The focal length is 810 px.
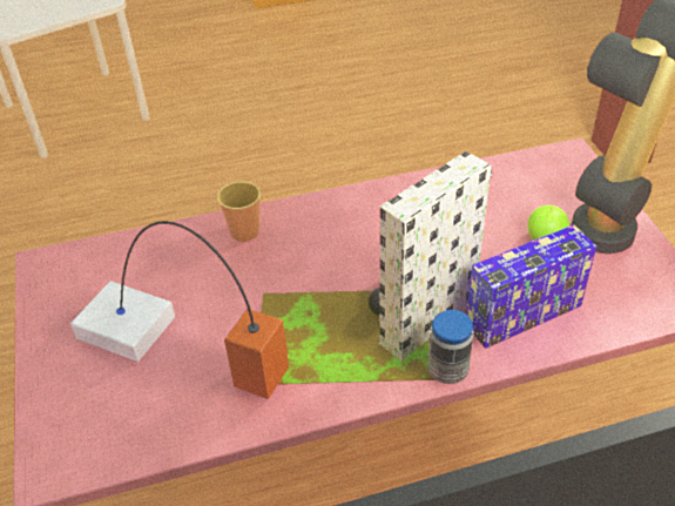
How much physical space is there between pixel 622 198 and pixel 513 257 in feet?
0.887

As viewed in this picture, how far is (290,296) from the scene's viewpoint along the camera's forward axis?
57.17 inches

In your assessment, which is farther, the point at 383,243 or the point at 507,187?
the point at 507,187

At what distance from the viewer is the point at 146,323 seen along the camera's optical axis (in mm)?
1364

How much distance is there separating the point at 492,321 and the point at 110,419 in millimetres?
625

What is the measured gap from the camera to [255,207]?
4.948ft

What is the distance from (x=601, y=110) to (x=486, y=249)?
1417mm

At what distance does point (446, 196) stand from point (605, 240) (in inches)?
18.41

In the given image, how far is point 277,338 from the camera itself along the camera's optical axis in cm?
125.4

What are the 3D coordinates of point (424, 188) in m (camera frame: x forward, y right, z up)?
(1.173, 0.127, 0.094)

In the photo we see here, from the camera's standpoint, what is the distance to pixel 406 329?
1291 mm

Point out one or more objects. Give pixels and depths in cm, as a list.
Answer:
- box (430, 250): 121.2 cm
- jar (450, 346): 123.0 cm

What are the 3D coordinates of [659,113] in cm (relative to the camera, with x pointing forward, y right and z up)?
(134.4, 54.8, 23.8)

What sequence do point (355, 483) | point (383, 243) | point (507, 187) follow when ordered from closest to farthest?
point (383, 243)
point (507, 187)
point (355, 483)

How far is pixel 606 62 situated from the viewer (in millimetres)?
1330

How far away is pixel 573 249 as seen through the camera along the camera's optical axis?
1302 millimetres

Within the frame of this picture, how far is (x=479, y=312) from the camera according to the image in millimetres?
1321

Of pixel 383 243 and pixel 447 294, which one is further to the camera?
pixel 447 294
